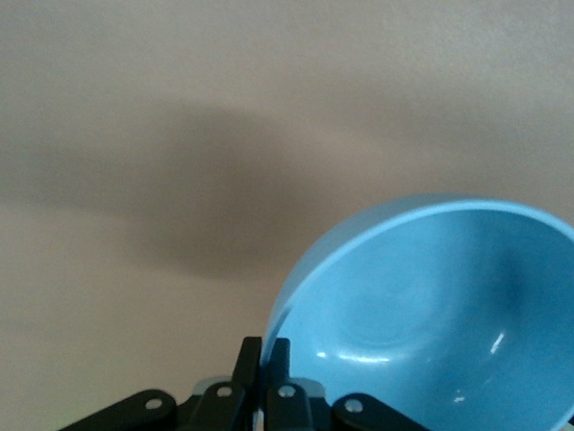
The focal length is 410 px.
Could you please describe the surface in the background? A plain, pale beige surface
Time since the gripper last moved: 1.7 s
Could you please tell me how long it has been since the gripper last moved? It has been 1.7 seconds since the gripper last moved.
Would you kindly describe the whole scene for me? A black gripper at the bottom of the view appears to be holding the rim of a shiny light blue bowl, which is partly cut off at the right. Behind it is a plain, pale beige surface with soft, blurry shadows.
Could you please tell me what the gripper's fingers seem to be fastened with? Metal screws or bolts
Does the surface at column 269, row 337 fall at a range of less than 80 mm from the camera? no
